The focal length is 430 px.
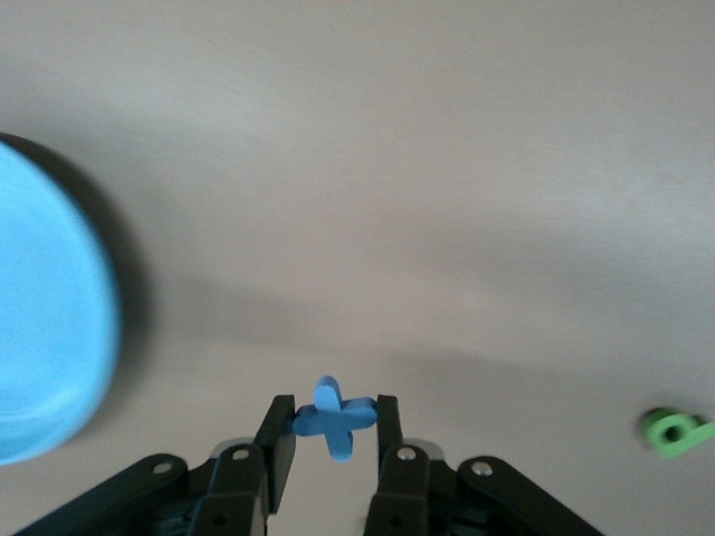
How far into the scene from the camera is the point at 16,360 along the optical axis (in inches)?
10.18

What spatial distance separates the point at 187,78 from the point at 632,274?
25.9 cm

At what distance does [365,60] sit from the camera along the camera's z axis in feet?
0.719

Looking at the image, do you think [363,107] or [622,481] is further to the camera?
[622,481]

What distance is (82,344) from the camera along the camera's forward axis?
24.9 centimetres

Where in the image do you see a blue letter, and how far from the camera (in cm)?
[333,417], 14.5 cm

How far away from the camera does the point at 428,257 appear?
236 mm

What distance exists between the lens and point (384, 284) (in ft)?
0.790

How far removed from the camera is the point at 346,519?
27.2 centimetres

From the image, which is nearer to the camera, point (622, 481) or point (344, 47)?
point (344, 47)

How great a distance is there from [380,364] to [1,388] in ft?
0.761

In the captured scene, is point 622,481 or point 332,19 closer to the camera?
point 332,19

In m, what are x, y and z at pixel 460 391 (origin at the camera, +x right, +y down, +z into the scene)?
(0.058, 0.069, 0.250)

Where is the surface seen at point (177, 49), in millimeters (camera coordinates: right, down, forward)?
(-96, -117, 224)

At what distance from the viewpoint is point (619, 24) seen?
0.683ft

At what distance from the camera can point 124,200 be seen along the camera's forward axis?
9.49 inches

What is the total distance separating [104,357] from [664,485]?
32.9cm

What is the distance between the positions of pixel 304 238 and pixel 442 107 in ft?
0.327
